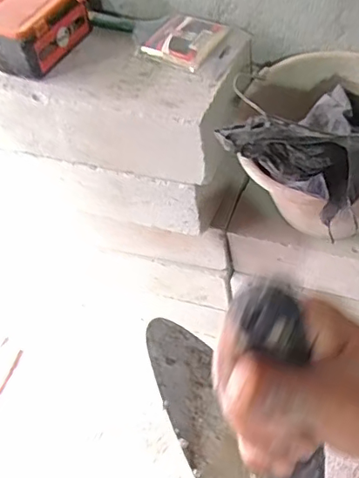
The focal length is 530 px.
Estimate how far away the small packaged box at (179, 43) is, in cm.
67.9
